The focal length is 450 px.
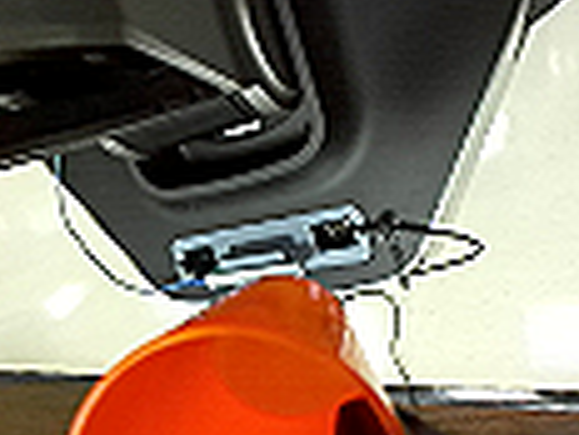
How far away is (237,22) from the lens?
31.3cm

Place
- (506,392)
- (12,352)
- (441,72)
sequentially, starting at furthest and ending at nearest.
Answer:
1. (12,352)
2. (506,392)
3. (441,72)

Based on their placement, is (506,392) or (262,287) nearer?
(262,287)

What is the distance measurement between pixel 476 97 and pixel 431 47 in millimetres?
52

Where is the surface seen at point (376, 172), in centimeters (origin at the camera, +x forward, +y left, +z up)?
(38.6, -7.5, 3.9)

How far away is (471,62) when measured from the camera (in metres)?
0.338

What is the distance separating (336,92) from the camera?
14.79 inches

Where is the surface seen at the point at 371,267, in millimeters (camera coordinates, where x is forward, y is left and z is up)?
(408, -75, -46)

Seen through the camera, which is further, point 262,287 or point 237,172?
point 237,172

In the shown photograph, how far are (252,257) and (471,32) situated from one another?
269 mm

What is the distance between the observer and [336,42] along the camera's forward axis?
367 mm

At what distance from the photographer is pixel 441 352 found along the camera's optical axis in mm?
814

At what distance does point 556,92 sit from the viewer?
596mm

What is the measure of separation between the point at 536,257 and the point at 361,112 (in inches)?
18.75

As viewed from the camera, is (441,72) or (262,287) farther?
(441,72)

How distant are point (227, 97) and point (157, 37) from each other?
0.273ft

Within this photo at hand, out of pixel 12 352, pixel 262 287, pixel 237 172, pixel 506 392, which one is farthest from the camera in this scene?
pixel 12 352

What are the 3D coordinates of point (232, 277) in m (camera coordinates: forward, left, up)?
(0.448, 0.056, -0.059)

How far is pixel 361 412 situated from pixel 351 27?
315 millimetres

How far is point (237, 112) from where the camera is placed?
0.355 meters

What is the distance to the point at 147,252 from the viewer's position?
0.526 metres

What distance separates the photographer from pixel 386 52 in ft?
1.171

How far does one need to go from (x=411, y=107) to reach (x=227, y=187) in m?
0.178
